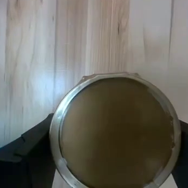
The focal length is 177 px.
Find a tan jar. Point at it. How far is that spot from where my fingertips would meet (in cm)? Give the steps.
Where the fingertips would meet: at (108, 122), depth ≈ 11.0 cm
Tan jar: at (115, 130), depth ≈ 8.0 cm
Forward = object depth - fingertip depth = 8.0 - 11.0 = -3.0 cm
Right of the fingertips ≈ 0.0 cm
Down from the fingertips ≈ -0.1 cm
Distance = √(forward² + right² + down²) = √((-3.0)² + 0.0² + (-0.1)²) = 3.0 cm
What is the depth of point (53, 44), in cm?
19.2
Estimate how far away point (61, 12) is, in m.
0.190
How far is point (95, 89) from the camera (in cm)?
8.1
